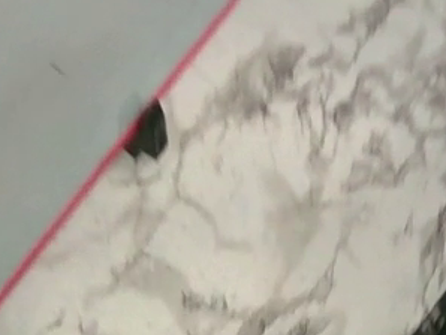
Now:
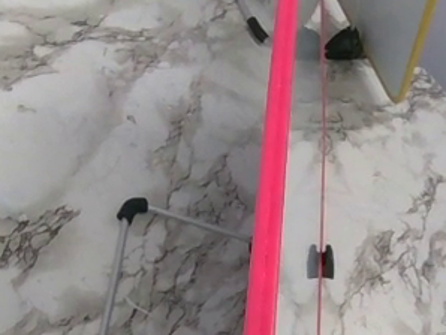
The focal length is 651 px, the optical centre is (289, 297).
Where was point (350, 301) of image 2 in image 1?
[205, 130]
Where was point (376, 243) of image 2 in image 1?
[273, 58]
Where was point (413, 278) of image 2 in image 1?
[317, 121]
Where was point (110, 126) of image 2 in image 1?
out of view
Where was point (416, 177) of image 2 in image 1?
out of view
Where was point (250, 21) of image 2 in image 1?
out of view
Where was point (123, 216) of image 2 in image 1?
out of view
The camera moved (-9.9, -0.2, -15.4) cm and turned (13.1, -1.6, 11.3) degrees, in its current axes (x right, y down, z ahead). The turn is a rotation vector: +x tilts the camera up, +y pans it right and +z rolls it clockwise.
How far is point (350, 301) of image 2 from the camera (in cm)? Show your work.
In image 1: (205, 130)
Lens distortion: small
With the camera's turn undone = (205, 130) rotated by (-13.1, 1.6, -11.3) degrees = (210, 299)
Disparity in x = 210 − 350 = -140 px
Pixels from centre = 210 − 289 = -79 px
Depth = (focal length × move right − pixels from centre × move ahead) / disparity = (651 × (-9.9) − (-79) × (-15.4)) / (-140) = (-6444.9 − 1216.6) / (-140) = -7661.5 / (-140) = 54.7 cm
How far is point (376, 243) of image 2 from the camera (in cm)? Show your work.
In image 1: (273, 58)
Lens distortion: small
With the camera's turn undone = (273, 58) rotated by (-13.1, 1.6, -11.3) degrees = (262, 221)
Disparity in x = 262 − 376 = -114 px
Pixels from centre = 262 − 289 = -27 px
Depth = (focal length × move right − pixels from centre × move ahead) / disparity = (651 × (-9.9) − (-27) × (-15.4)) / (-114) = (-6444.9 − 415.8) / (-114) = -6860.7 / (-114) = 60.2 cm
